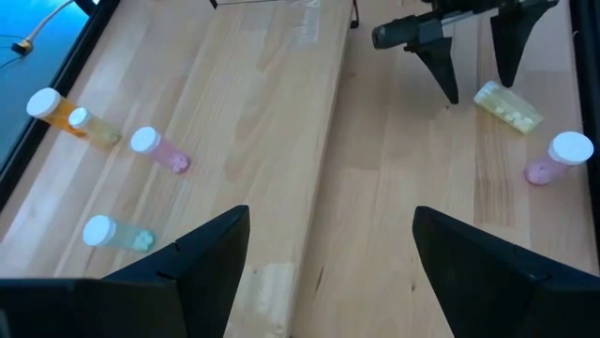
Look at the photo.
If the small bottle at (572, 146) were pushed straight away from the pink bottle at (148, 144), which way would it move from the camera's view, left or right?
Right
If the small bottle at (572, 146) were pushed directly away from the centre of the photo, which way would it move in the image, right or left?
Right
